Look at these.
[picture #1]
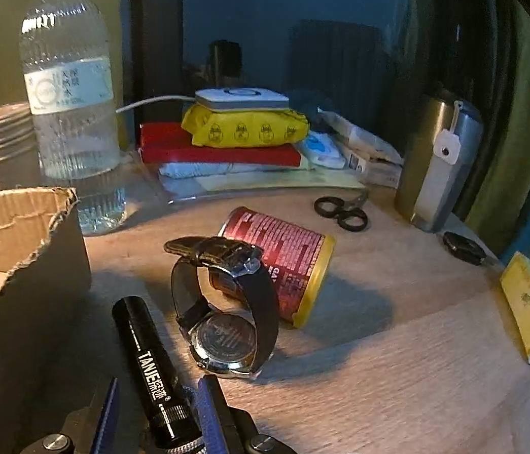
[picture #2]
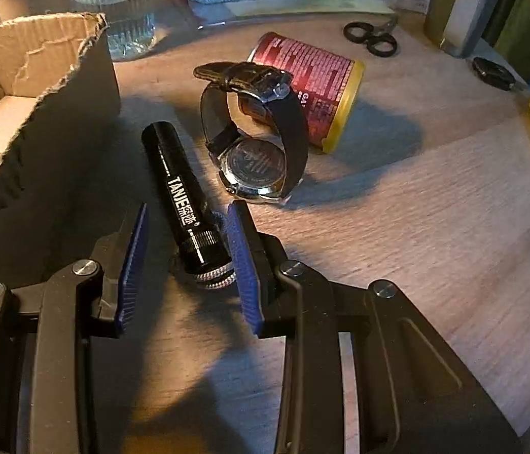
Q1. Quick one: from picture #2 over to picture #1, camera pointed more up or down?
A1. Up.

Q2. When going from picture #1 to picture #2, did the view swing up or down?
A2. Down.

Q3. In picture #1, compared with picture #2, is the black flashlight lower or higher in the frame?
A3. Lower.

